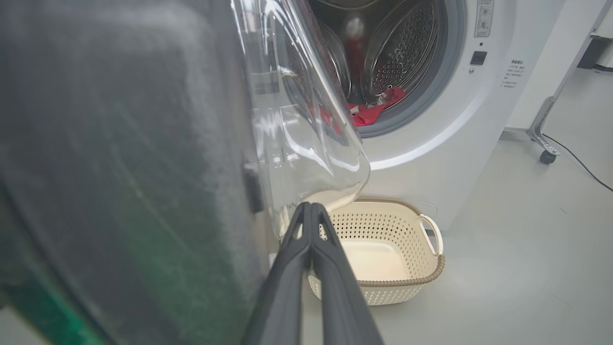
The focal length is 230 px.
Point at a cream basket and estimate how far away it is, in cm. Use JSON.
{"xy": [396, 262], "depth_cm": 52.6}
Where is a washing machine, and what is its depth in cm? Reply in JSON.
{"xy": [452, 49], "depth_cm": 35.3}
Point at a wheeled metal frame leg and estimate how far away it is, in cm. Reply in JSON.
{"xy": [548, 157], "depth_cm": 81.4}
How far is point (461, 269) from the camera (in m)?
0.522
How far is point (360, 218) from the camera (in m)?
0.531
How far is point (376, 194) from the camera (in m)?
0.504
